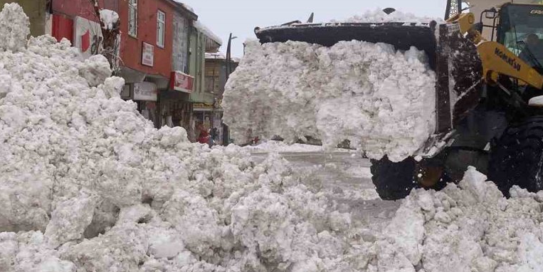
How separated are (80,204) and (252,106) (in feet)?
8.55

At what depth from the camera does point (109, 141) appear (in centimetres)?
511

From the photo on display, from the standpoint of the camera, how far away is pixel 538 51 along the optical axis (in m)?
7.70

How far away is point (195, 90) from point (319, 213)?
23715 mm

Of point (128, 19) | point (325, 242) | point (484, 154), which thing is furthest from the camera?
point (128, 19)

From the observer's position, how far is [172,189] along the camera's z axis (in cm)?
472

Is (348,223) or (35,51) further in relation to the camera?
(35,51)

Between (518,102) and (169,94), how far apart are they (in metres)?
18.6

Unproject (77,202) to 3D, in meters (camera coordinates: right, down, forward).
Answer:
(-1.24, 0.42, 4.31)

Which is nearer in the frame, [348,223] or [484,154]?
[348,223]

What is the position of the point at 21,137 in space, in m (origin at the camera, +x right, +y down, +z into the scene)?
(-1.81, 0.01, 4.90)

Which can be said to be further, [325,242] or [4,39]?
[4,39]

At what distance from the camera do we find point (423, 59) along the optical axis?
5.71 m

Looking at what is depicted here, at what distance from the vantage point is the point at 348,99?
5899 mm

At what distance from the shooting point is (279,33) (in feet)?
21.2

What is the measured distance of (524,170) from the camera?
6.41 metres

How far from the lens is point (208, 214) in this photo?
4.47 m

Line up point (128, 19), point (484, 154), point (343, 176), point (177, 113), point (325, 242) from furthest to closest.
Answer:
point (177, 113) → point (128, 19) → point (343, 176) → point (484, 154) → point (325, 242)

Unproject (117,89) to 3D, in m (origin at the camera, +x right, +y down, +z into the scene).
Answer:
(-1.43, -0.44, 6.16)

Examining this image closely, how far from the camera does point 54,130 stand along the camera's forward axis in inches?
200

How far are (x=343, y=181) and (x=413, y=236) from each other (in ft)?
17.4

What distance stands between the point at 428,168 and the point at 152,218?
14.0ft

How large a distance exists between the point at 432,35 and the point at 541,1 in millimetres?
17081
